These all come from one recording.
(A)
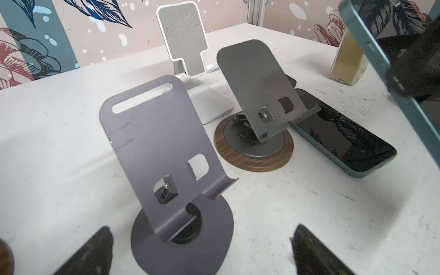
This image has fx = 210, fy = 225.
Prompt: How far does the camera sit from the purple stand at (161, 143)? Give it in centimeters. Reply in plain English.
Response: It's roughly 13.1 cm from the lens.

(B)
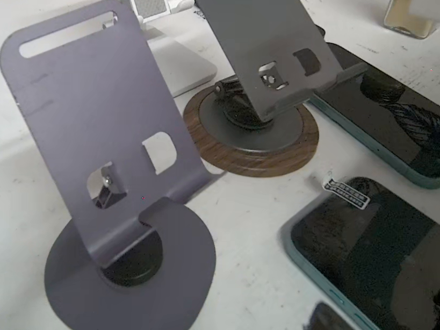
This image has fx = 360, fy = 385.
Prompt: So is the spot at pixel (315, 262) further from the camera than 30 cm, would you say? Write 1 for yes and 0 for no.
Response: 0

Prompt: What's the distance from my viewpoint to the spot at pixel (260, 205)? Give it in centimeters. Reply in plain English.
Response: I'd say 22.5 cm.

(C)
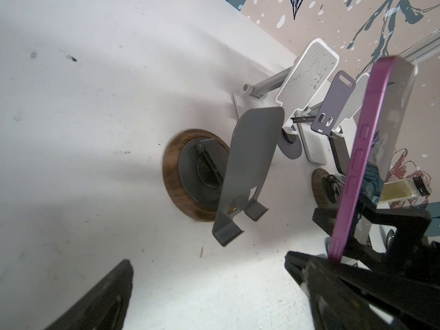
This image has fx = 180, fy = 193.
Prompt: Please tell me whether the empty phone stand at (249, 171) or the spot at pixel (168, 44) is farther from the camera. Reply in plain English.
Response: That would be the spot at pixel (168, 44).

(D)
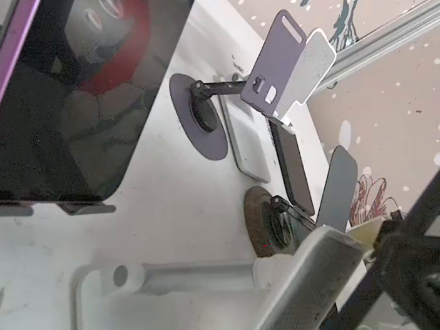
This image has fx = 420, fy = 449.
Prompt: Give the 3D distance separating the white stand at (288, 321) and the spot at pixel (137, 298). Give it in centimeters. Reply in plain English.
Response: Estimated: 10.3 cm.

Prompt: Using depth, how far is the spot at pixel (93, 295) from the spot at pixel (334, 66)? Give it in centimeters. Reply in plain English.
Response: That's roughly 80.7 cm.

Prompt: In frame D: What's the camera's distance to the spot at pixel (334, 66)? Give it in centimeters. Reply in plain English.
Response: Roughly 90.6 cm.

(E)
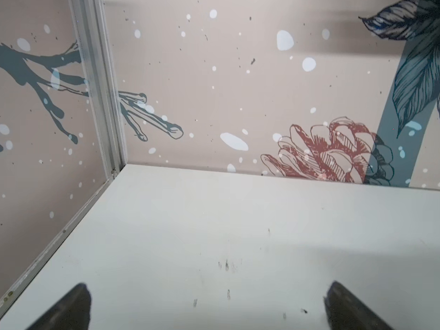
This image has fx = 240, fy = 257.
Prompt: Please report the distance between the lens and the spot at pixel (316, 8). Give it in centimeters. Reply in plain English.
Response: It's 40.4 cm away.

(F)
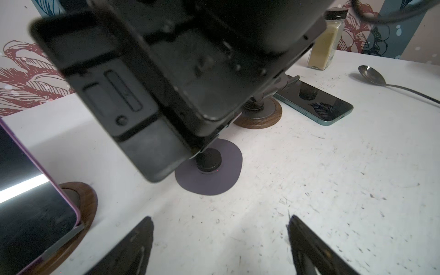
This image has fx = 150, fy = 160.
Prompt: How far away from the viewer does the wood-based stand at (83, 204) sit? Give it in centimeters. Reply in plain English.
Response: I'd say 15.9 cm.

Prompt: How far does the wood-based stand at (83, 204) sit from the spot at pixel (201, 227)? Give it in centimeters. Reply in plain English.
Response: The distance is about 12.4 cm.

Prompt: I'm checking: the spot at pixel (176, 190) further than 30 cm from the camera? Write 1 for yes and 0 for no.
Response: 0

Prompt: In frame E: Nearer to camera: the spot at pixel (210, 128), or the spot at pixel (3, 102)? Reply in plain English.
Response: That would be the spot at pixel (3, 102).

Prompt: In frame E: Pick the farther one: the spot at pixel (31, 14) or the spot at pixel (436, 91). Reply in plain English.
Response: The spot at pixel (436, 91) is further away.

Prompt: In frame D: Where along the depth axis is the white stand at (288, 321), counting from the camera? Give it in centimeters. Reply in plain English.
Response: Depth: 16.1 cm.

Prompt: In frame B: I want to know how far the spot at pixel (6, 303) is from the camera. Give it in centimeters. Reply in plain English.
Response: 16.4 cm, roughly.

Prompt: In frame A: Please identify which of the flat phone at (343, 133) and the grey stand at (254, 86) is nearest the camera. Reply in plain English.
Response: That would be the grey stand.

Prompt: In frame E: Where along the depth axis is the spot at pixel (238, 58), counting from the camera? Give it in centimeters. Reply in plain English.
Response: The camera is 44.6 cm from the spot at pixel (238, 58).

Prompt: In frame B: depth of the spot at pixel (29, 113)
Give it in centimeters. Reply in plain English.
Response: Its depth is about 11.4 cm.

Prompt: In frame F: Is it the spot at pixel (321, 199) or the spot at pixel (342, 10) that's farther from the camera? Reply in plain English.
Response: That's the spot at pixel (342, 10).

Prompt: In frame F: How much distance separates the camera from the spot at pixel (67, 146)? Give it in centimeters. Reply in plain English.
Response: Somewhere near 24.1 cm.

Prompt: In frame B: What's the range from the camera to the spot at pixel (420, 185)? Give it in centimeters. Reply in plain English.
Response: 25.1 cm or so.

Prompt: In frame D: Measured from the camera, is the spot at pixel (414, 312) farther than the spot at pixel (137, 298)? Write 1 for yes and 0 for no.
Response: 0

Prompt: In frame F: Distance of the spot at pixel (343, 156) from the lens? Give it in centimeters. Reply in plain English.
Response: It's roughly 18.9 cm from the lens.

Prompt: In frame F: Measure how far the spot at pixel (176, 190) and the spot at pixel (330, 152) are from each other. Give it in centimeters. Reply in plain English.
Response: It comes to 19.3 cm.

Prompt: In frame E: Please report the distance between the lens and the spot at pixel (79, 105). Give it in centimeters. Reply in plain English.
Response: Close to 42.9 cm.

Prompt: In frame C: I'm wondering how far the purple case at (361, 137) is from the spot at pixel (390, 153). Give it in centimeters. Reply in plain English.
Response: Estimated: 5.9 cm.

